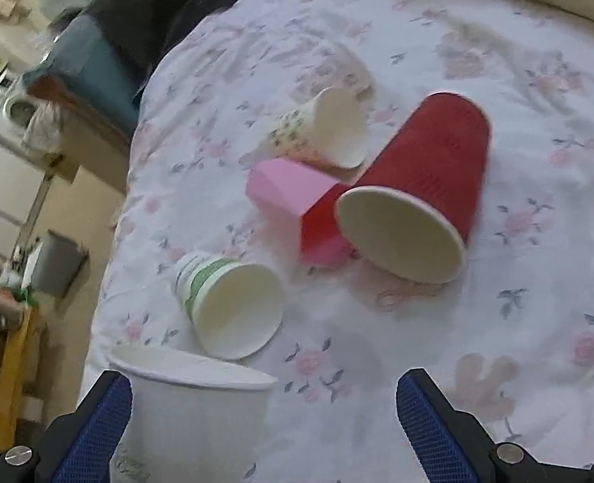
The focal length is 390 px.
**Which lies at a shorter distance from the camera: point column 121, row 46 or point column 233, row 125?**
point column 233, row 125

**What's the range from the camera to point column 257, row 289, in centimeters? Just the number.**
28.0

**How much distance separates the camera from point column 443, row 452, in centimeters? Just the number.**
8.0

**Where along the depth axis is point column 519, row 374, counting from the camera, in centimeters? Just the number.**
19.2

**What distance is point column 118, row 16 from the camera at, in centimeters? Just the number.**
61.2

